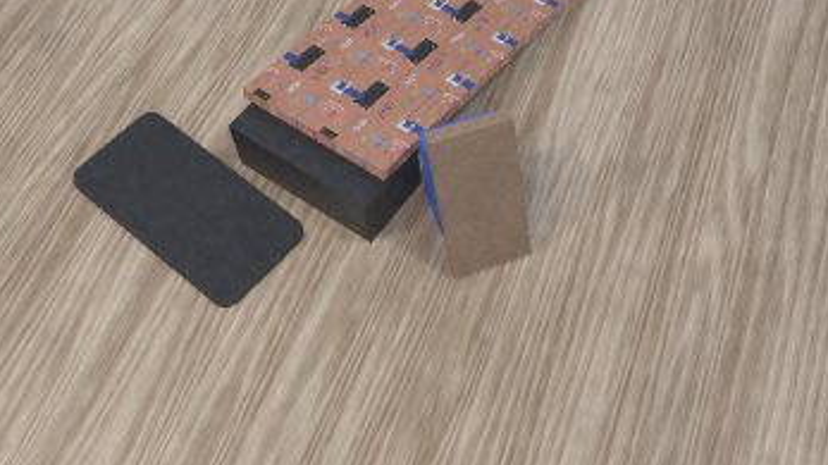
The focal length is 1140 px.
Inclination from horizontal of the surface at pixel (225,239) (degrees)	0°
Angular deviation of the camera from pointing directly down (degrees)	30°
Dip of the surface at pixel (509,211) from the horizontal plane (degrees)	71°
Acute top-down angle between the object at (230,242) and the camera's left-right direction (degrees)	41°
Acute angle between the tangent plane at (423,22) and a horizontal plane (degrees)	11°
